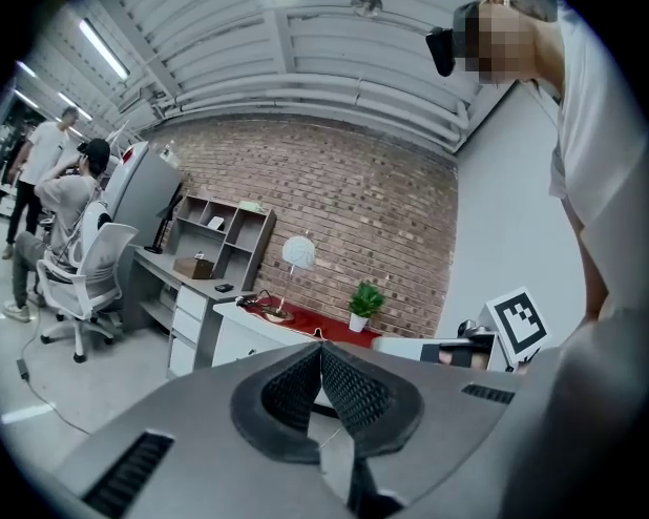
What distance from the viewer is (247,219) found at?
116.2 centimetres

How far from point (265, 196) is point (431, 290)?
1.507 metres

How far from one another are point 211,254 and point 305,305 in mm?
854

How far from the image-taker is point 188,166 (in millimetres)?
1294

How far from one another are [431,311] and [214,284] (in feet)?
5.032

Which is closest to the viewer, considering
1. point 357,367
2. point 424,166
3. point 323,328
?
point 357,367

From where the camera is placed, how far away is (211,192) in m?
1.229

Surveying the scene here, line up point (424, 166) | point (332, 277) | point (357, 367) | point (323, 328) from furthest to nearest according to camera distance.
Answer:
point (424, 166), point (332, 277), point (323, 328), point (357, 367)

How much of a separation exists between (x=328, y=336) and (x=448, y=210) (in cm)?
144.7

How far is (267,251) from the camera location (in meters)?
1.138

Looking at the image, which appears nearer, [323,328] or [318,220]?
[323,328]

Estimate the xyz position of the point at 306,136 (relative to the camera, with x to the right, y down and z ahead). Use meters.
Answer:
(-0.168, -1.195, 1.316)

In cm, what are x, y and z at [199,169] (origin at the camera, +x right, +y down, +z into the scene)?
(-130.9, -96.2, 128.0)

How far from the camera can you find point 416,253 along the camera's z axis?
1.131 m

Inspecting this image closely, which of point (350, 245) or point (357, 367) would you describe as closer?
point (357, 367)

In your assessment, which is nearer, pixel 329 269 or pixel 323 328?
pixel 323 328

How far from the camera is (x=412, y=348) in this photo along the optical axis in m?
0.142

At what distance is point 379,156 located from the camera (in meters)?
1.273

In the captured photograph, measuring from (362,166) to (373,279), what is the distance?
958 millimetres

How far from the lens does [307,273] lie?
111.2cm

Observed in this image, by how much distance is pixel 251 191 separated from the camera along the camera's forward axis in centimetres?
122.0

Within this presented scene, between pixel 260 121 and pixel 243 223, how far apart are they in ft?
4.179

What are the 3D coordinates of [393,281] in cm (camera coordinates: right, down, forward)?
(49.9, 15.4, 110.0)
